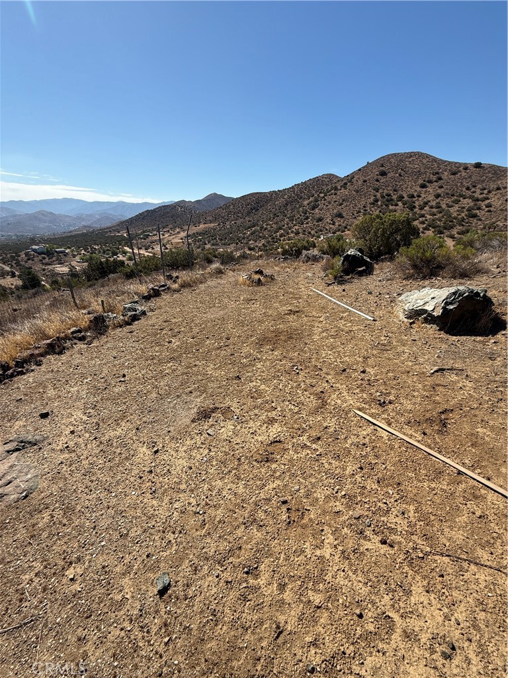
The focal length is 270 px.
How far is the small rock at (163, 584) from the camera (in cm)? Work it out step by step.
Opposite edges: (161, 573), (163, 596)
Actual size ≈ 10.4 cm
Size in the image = √((163 − 161)² + (596 − 573)²) = 23 px
Depth = focal length × actual size ÷ size in the image = 270 × 10.4 ÷ 23 = 122.1 cm
